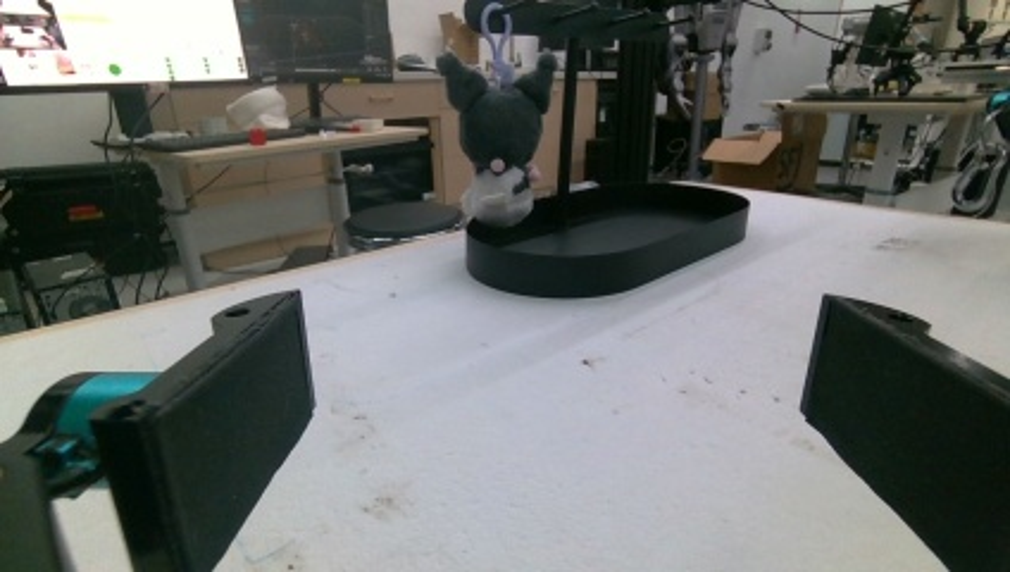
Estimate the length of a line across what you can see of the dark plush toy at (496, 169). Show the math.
Physical size ≈ 10.4 cm
Edge pixels: (496, 86), (496, 225)
Size in the image = 225 − 86 = 139 px
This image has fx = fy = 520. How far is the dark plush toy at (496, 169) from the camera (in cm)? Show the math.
Distance from the camera = focal length × physical size ÷ size in the image = 520 × 10.4 ÷ 139 = 38.9 cm
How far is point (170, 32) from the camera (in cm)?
139.4
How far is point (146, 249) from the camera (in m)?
2.283
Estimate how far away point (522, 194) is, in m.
0.402
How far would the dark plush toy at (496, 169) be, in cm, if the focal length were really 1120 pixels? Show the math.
Distance from the camera = focal length × physical size ÷ size in the image = 1120 × 10.4 ÷ 139 = 83.8 cm
